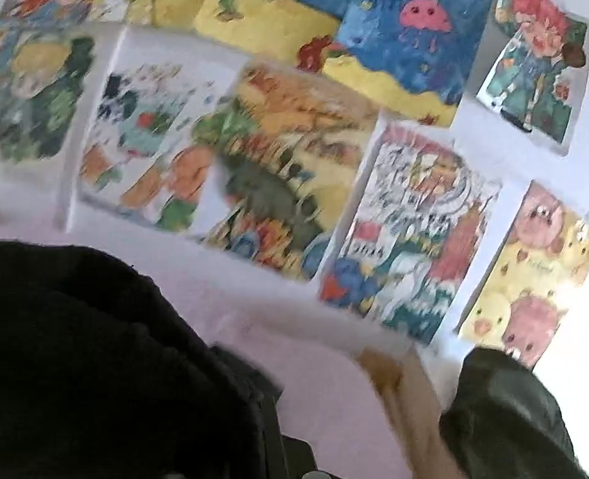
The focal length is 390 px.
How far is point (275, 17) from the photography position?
0.61 metres

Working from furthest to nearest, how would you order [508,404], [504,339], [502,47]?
[504,339] → [502,47] → [508,404]

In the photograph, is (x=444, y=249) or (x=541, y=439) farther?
(x=444, y=249)

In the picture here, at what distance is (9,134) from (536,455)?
1.14m

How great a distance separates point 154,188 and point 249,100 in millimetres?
245

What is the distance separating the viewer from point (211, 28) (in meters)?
0.61

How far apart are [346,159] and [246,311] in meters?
0.35

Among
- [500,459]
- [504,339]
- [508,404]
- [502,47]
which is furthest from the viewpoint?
[504,339]

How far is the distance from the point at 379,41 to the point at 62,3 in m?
0.66

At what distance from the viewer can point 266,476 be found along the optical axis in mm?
66

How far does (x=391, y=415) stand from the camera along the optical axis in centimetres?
58.0

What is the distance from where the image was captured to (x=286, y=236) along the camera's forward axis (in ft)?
2.35

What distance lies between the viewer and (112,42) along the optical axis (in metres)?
0.63

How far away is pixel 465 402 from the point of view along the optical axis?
468mm

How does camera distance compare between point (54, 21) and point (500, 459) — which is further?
point (54, 21)

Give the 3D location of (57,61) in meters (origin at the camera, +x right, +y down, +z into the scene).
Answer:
(-0.480, -0.407, 0.637)

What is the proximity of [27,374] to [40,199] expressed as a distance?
0.77 meters

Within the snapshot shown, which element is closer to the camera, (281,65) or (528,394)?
(528,394)

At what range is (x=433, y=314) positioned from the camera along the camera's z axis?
2.418 ft

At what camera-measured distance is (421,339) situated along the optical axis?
0.75 m

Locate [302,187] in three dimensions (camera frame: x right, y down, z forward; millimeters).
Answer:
(16, -94, 694)

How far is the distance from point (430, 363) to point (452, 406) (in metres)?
0.18

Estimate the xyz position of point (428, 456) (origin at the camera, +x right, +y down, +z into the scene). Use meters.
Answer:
(0.204, 0.299, 0.459)
